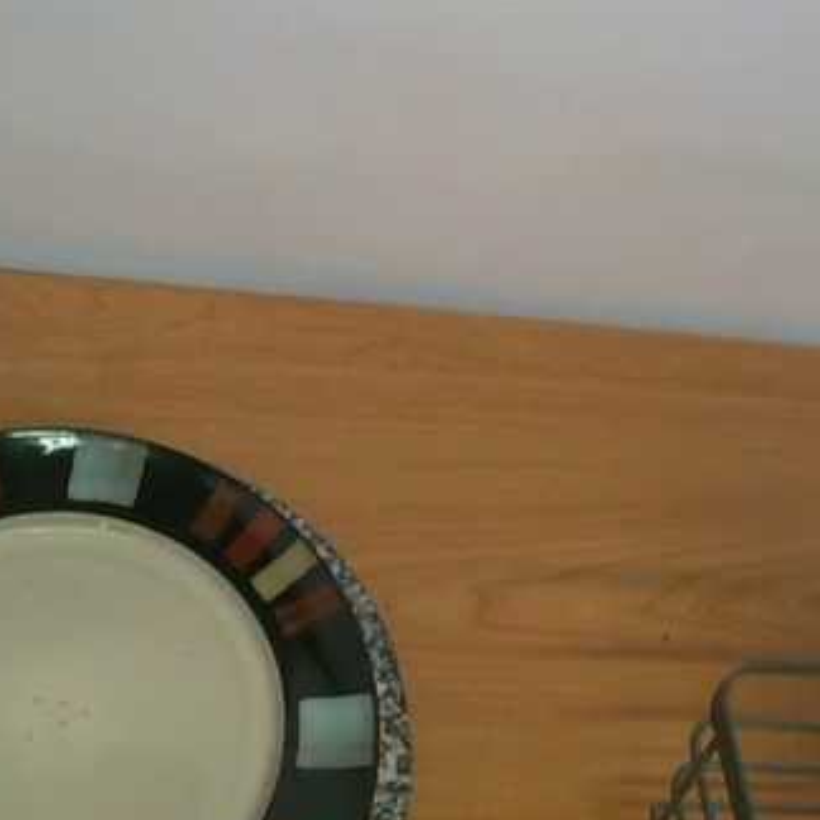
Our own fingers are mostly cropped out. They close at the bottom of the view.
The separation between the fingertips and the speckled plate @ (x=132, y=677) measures 11.0 in.
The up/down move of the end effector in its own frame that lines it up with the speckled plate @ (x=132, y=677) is 6.1 in down.
